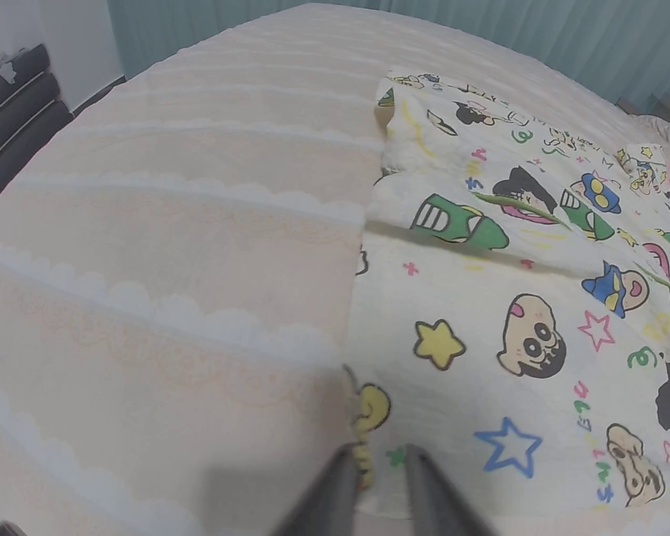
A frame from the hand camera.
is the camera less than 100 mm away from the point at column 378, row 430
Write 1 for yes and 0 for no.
1
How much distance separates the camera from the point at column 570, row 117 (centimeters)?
Roughly 34.0 cm.
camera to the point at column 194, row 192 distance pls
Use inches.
Roughly 6.1 in.
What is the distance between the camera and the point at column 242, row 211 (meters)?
Roughly 0.146 m.
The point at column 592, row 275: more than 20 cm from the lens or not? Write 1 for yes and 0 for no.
0
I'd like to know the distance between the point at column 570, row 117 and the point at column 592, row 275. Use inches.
Roughly 17.0 in.
